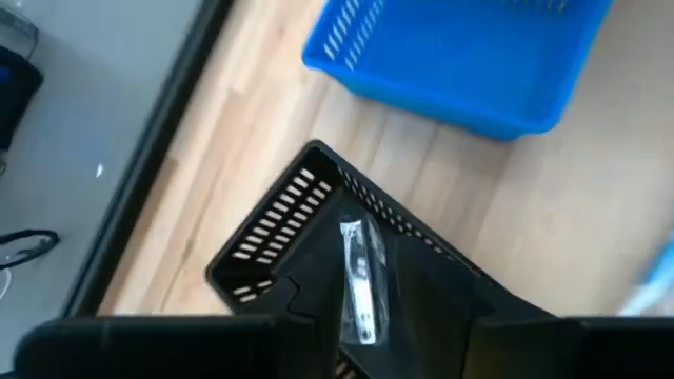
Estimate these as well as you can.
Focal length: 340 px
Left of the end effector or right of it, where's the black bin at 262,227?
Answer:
left
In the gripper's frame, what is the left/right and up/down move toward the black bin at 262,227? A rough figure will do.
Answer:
6 cm left, 4 cm down
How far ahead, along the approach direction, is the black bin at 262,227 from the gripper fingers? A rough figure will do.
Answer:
10 cm
